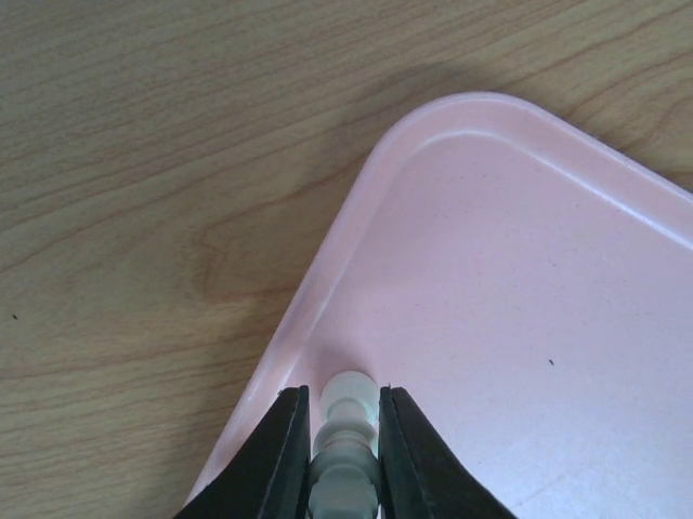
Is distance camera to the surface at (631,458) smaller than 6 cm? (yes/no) no
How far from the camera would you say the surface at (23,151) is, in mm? 127
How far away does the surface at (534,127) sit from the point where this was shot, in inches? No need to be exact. 5
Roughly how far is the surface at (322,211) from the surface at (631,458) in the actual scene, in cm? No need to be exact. 12
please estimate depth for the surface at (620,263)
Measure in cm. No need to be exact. 13
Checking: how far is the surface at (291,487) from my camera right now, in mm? 66
